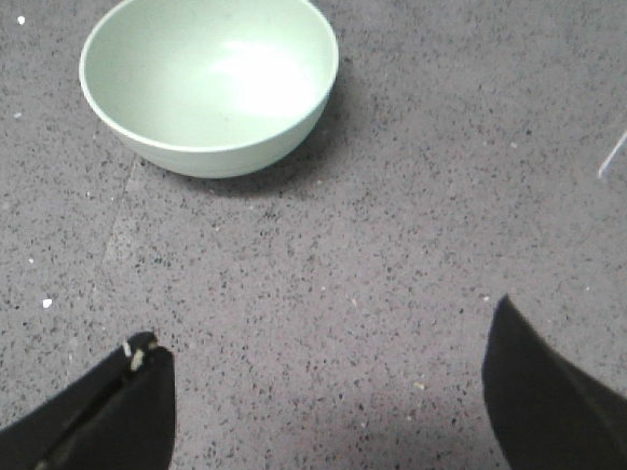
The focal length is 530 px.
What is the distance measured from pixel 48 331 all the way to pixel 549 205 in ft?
0.875

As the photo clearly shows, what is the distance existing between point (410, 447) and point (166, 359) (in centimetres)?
15.2

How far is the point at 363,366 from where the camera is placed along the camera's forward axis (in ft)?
0.812

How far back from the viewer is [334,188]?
0.299 metres

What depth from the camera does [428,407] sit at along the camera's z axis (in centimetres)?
23.8

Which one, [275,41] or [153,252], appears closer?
[153,252]

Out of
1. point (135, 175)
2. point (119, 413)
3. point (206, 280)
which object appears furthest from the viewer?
point (135, 175)

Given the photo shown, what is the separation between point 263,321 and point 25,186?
0.159 metres

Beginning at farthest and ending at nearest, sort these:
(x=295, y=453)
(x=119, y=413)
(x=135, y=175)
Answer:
(x=135, y=175)
(x=295, y=453)
(x=119, y=413)

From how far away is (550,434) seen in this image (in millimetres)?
86

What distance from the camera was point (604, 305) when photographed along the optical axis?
26.1 cm

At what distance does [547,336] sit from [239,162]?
0.171 m

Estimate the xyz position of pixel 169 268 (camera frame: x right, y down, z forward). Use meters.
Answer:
(-0.074, 0.017, 0.274)

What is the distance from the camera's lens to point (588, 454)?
0.244 feet

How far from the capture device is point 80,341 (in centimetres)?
25.5

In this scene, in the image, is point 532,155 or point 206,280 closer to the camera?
point 206,280

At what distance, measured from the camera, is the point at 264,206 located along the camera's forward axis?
0.293m

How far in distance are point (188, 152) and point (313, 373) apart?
0.383 feet

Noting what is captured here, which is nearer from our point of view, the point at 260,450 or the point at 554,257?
the point at 260,450

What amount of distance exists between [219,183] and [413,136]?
0.390ft

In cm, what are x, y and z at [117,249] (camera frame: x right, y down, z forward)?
(-10.3, 0.7, 28.0)

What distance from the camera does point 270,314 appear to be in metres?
0.261

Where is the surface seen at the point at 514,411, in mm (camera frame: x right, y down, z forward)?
(37, 33, 99)
